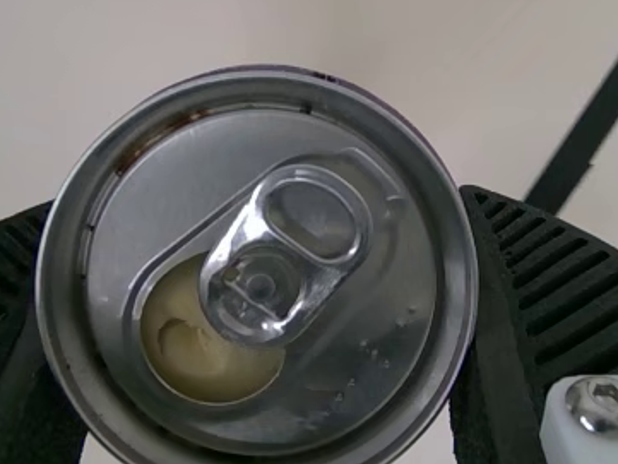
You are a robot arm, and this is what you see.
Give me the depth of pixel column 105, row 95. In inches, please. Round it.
13 in from the camera.
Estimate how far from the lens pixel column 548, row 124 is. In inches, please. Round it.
It's roughly 13 in from the lens.
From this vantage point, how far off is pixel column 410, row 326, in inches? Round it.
It's roughly 3 in from the lens.
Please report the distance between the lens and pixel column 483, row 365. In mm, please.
81 mm or so.
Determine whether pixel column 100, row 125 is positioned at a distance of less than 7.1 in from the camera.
No.
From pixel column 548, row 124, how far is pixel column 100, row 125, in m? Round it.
Best guess: 0.23 m.
